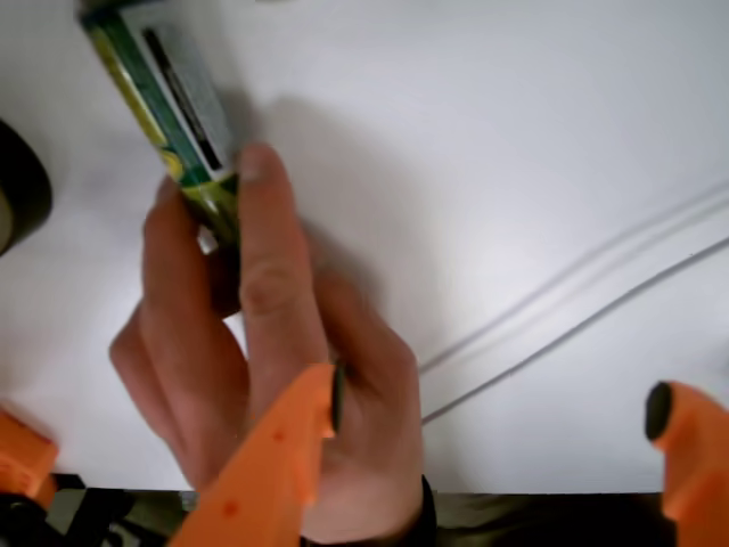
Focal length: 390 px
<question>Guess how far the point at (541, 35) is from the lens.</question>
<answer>About 112 mm from the camera.</answer>
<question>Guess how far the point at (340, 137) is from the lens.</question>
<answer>About 124 mm from the camera.</answer>
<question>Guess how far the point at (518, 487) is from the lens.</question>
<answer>About 255 mm from the camera.</answer>
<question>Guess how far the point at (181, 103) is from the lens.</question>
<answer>About 96 mm from the camera.</answer>
